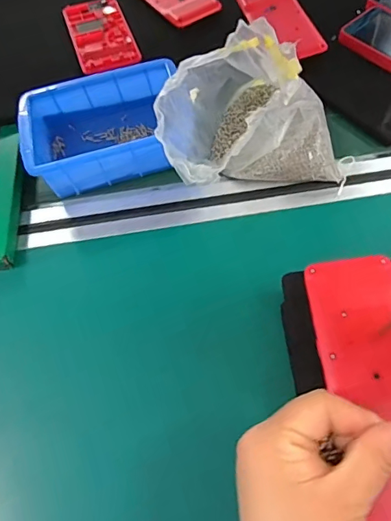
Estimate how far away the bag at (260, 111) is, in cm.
38.6
